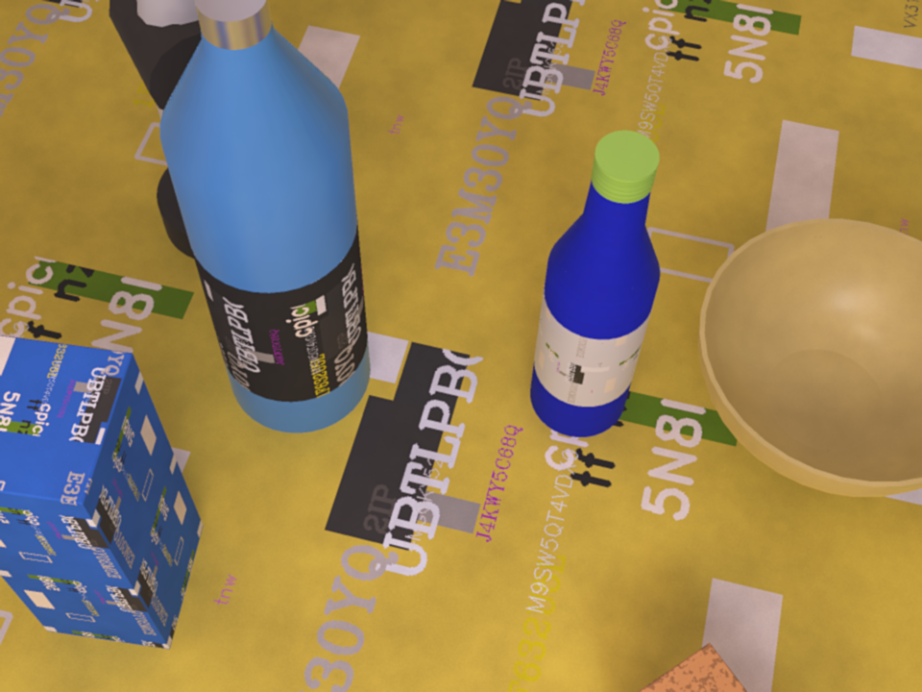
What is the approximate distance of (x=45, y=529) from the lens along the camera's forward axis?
21.46 inches

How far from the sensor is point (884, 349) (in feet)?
2.563

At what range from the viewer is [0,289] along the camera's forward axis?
803 millimetres

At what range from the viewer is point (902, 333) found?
0.776m

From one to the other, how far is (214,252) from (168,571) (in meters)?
0.179

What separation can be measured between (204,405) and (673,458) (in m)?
0.291

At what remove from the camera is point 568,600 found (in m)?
0.702

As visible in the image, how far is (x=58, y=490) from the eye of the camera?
516 mm

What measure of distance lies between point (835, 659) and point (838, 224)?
0.855 feet

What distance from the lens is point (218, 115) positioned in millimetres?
536

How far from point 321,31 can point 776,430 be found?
1.477ft

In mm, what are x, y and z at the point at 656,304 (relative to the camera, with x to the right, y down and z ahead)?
(128, -27, 807)

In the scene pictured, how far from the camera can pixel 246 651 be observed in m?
0.683

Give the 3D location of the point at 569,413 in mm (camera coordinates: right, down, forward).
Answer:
(64, 40, 732)

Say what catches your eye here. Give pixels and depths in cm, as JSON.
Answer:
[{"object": "box", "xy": [90, 495], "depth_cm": 52.1}, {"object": "bowl", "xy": [821, 354], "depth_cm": 78.5}]

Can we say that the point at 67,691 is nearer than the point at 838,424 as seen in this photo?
Yes

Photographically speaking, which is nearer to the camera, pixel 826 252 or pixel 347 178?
pixel 347 178

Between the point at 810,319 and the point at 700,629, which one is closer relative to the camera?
the point at 700,629
